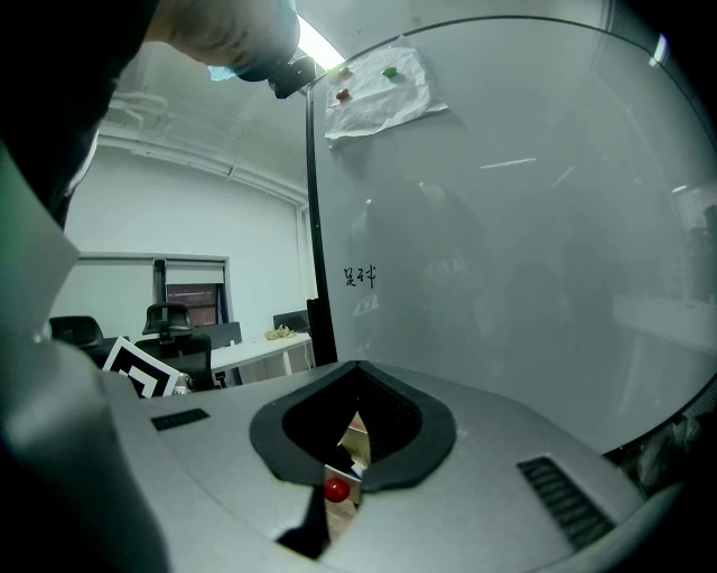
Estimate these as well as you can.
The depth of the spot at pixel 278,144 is 2.0 meters.
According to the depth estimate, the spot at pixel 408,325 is 0.2 meters from the camera.
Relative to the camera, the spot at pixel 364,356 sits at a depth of 0.2 meters.
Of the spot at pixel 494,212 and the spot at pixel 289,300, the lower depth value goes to the spot at pixel 494,212.
